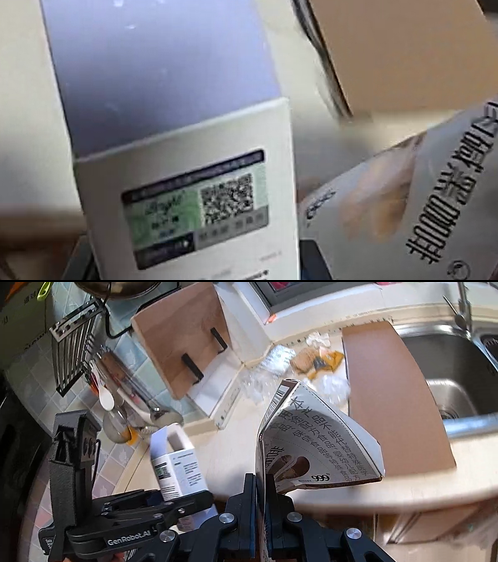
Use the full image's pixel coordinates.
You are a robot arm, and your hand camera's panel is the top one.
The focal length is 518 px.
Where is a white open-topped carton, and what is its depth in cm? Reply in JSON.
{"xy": [180, 157], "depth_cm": 7.2}
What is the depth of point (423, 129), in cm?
31.6
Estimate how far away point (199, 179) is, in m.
0.075
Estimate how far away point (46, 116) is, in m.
0.275
